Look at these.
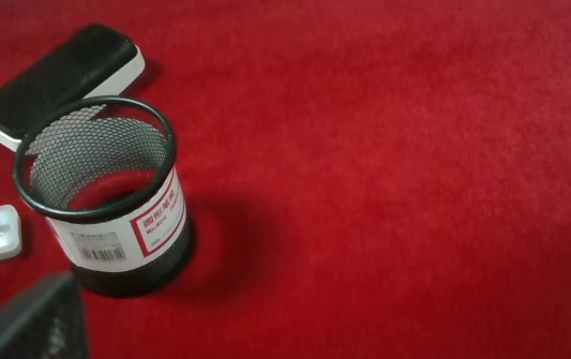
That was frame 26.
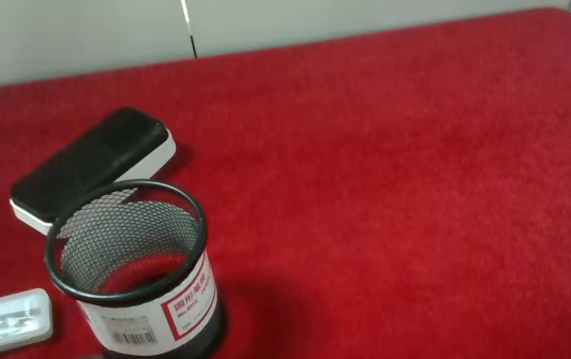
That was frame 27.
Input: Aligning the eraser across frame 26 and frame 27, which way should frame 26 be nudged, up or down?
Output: down
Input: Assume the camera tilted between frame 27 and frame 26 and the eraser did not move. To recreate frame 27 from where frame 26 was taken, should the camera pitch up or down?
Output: up
